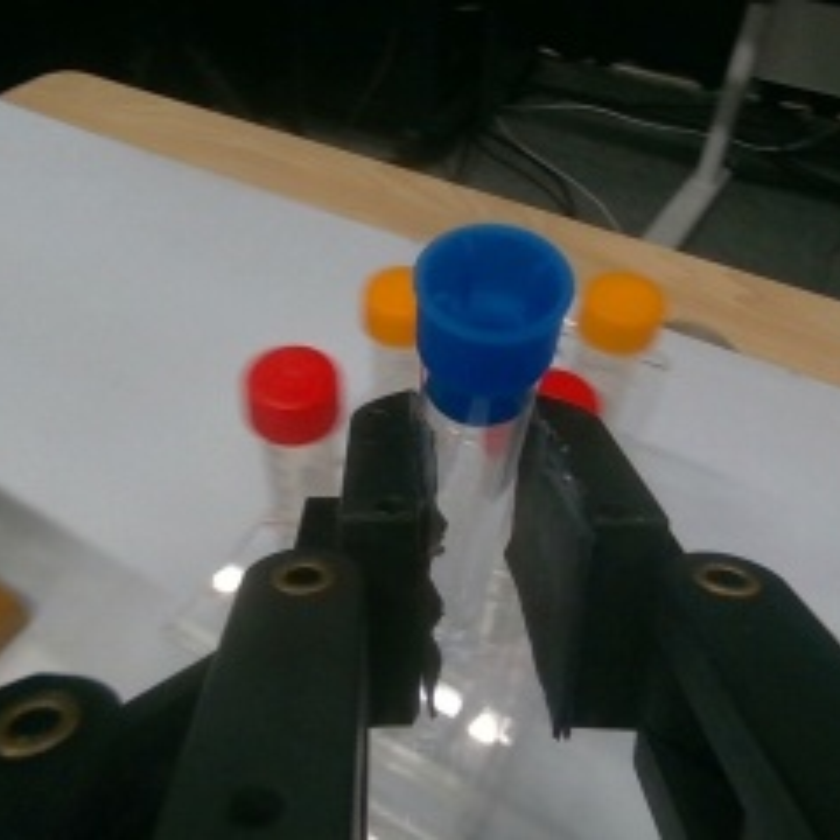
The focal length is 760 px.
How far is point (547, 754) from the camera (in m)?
0.229
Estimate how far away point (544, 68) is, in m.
2.099
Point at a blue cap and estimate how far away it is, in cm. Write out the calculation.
Location: (495, 288)
Edge pixels: (493, 225), (493, 421)
Size in pixels = 421 − 225 = 196 px
Real size ≈ 1.8 cm
Distance from the camera = focal length × real size ÷ size in pixels = 760 × 1.8 ÷ 196 = 7.0 cm
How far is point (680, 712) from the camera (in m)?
0.071
